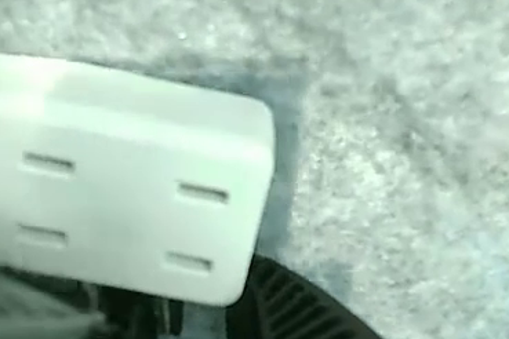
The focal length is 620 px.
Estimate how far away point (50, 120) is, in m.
0.08
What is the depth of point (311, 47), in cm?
9.8
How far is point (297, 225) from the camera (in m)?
0.11
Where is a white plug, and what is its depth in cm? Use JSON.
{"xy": [90, 172], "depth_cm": 8.5}
